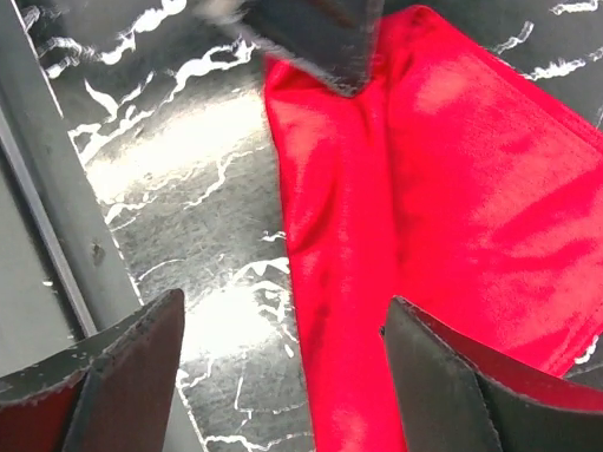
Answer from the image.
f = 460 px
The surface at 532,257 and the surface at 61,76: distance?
approx. 254 millimetres
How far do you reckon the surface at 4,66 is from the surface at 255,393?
approx. 220 millimetres
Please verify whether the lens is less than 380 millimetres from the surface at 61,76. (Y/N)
Y
